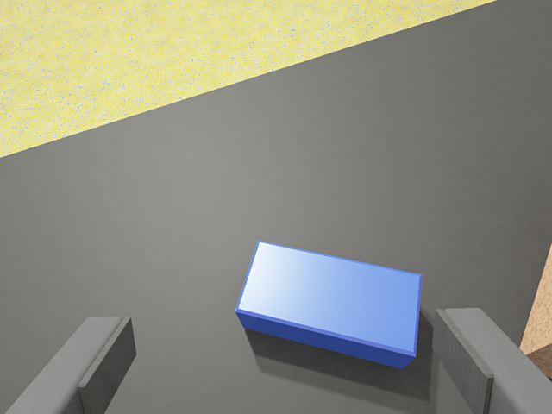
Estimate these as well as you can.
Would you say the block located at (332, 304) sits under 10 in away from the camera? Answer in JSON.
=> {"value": true}
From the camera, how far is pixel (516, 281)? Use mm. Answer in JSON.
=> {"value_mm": 203}
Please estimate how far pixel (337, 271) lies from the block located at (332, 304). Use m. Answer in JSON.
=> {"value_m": 0.016}
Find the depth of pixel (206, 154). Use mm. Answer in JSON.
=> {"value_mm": 265}
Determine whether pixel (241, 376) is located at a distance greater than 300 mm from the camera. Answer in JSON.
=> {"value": false}
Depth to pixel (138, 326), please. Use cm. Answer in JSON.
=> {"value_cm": 20.5}
